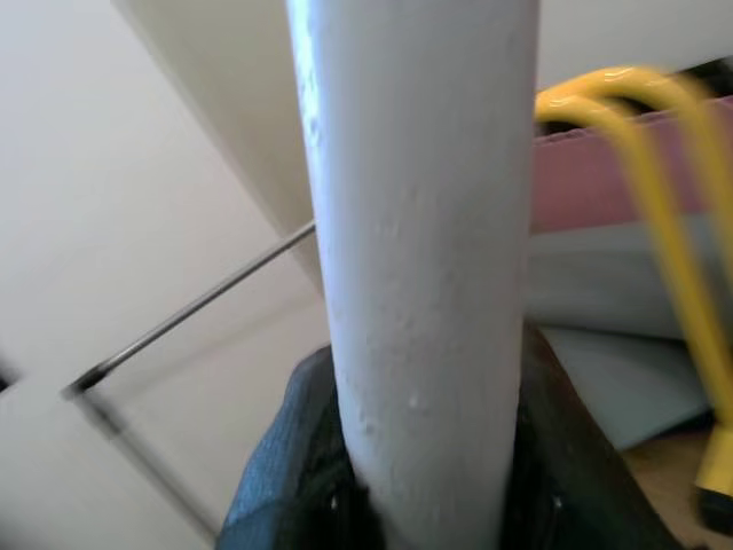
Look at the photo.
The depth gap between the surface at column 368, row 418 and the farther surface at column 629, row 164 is 639mm.
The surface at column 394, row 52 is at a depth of 49mm.
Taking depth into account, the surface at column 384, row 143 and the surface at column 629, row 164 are 770mm apart.
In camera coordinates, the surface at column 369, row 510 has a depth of 63mm.
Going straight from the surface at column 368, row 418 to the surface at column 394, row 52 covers 43mm.
